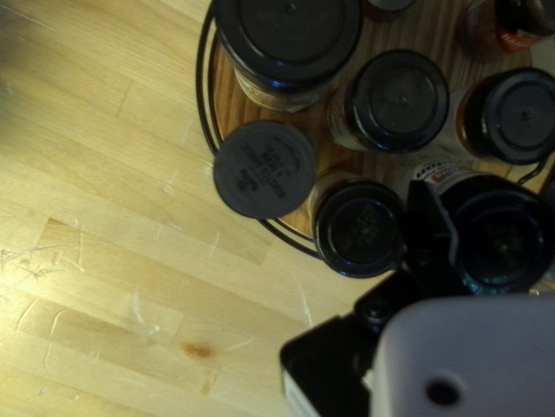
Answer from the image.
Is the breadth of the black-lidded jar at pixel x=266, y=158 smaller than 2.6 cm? No
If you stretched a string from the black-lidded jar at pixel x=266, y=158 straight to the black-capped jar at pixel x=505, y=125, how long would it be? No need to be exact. Approximately 11 cm
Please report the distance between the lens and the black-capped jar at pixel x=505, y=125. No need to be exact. Approximately 18 cm
